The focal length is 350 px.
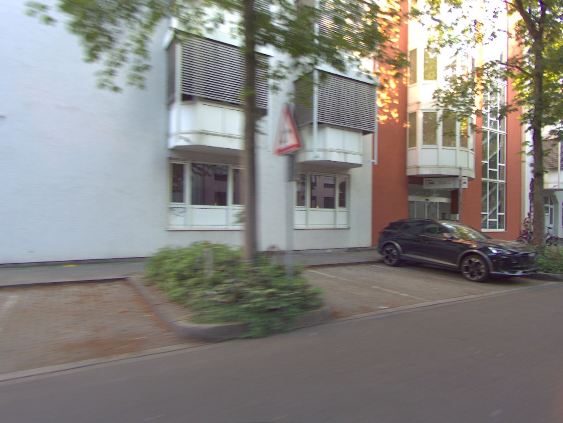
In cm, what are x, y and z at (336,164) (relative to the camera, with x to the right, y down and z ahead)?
(217, -181, 1399)

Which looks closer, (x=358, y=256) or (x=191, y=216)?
(x=191, y=216)

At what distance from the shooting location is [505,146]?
71.3 ft

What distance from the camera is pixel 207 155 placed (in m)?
11.1

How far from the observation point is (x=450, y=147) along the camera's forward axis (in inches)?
645

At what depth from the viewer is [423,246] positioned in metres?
10.3

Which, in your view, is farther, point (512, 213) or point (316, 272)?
point (512, 213)

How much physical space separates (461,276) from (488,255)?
926 millimetres

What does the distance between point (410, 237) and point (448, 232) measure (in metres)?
1.08

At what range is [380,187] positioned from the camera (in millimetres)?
15792

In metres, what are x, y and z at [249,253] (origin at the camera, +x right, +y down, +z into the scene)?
(-0.51, 0.63, 5.40)

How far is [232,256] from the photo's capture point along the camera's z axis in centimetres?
600

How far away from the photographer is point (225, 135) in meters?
10.2

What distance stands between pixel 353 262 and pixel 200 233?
16.4 feet

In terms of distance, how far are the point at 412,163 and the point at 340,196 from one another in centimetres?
370

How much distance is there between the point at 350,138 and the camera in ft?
42.2

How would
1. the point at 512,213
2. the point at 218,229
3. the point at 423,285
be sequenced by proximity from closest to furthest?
1. the point at 423,285
2. the point at 218,229
3. the point at 512,213

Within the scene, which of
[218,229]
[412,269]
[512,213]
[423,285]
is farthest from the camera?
[512,213]

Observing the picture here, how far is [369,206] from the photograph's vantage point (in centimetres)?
1544

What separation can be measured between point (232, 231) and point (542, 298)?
8190 millimetres

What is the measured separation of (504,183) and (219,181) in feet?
58.0

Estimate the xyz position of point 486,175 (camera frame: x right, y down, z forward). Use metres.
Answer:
(13.72, -2.36, 23.92)

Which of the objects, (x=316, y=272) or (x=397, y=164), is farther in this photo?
(x=397, y=164)
